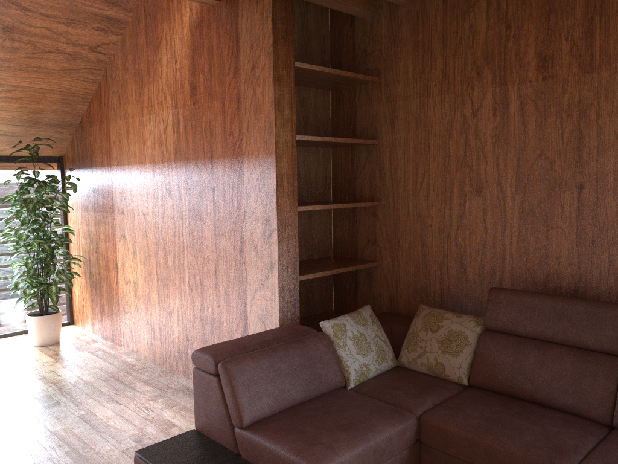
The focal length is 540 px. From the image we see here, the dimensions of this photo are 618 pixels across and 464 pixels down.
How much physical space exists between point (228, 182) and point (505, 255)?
5.13ft

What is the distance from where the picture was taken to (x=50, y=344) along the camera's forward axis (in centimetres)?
437

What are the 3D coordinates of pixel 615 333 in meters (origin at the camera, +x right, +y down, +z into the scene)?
(1.23, 0.40, 2.21)

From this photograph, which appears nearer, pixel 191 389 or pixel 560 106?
pixel 560 106

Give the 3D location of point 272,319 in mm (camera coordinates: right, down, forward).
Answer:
(-243, 454, 2866)

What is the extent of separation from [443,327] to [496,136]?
102 centimetres

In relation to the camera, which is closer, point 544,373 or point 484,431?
point 484,431

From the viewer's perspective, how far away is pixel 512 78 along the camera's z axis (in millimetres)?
2682

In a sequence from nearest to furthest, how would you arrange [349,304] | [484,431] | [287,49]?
1. [484,431]
2. [287,49]
3. [349,304]

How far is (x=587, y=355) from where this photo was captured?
226 centimetres

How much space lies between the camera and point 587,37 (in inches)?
95.2

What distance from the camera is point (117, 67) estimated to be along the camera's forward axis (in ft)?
12.9

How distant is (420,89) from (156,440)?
7.78 feet

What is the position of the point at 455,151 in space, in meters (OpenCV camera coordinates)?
(0.76, -0.46, 2.94)

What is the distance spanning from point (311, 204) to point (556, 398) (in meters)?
1.59

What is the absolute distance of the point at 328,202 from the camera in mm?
3309

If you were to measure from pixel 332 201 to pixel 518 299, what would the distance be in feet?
4.58

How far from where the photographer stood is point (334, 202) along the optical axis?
10.8ft

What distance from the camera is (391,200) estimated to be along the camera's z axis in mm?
3284

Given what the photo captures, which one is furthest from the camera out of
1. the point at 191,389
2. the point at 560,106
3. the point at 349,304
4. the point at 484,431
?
the point at 349,304

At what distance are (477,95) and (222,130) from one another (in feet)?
4.61

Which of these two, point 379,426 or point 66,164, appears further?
point 66,164

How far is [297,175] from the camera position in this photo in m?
3.42
